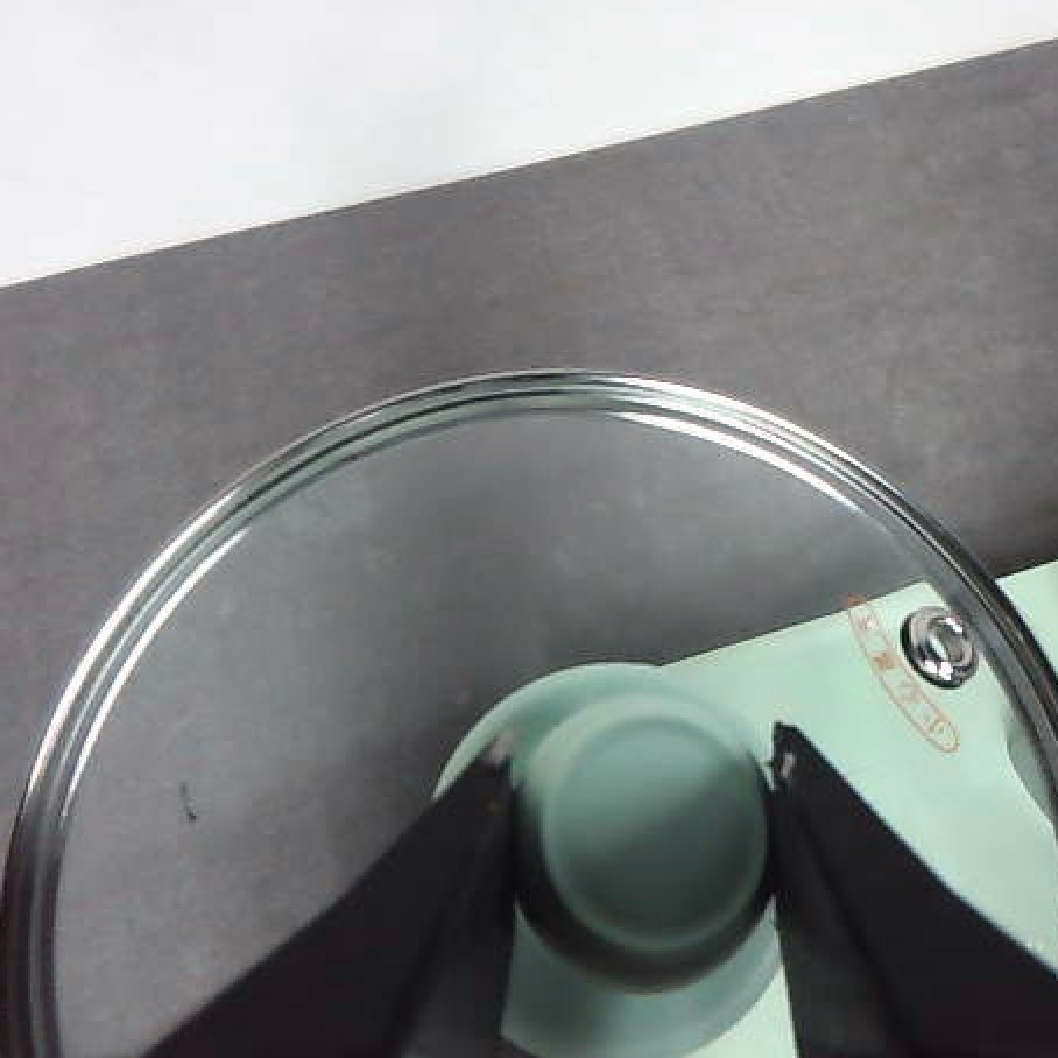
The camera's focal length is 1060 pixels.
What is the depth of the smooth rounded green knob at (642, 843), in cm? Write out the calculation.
Real span ≈ 2.8 cm
Opposite edges: (642, 693), (642, 989)
Apparent span = 989 - 693 = 296 px
Distance = focal length × real span / apparent span = 1060 × 2.8 / 296 = 10.0 cm
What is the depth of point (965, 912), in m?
0.083
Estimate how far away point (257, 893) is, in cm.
37.0
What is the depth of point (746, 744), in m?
0.112
